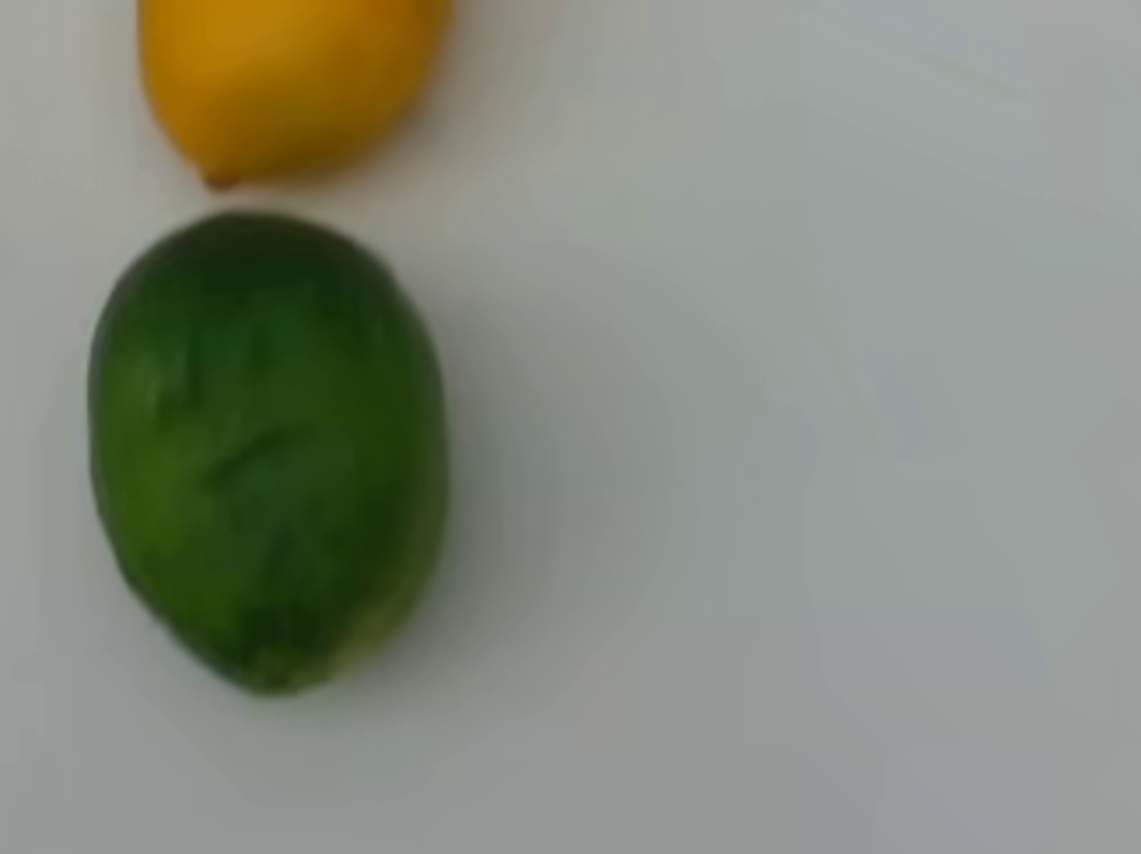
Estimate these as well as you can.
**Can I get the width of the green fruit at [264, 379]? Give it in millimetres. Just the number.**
55

